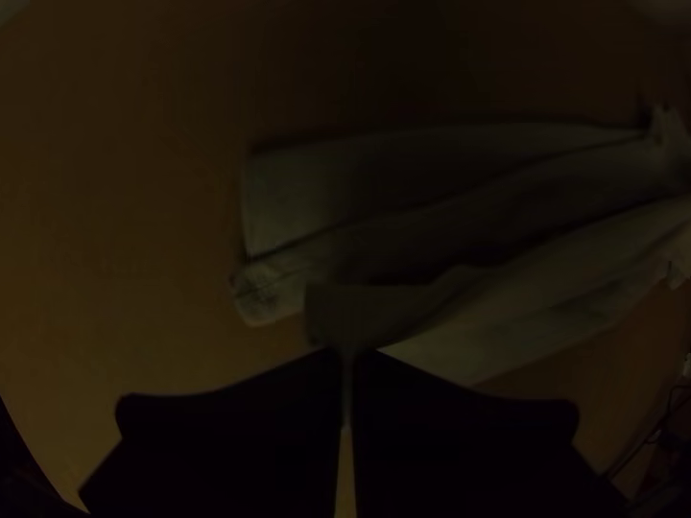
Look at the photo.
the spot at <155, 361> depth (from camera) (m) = 0.171
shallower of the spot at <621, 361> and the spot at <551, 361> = spot at <551, 361>
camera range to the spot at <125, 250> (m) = 0.163
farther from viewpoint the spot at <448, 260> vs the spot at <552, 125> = spot at <552, 125>
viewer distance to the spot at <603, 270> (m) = 0.196
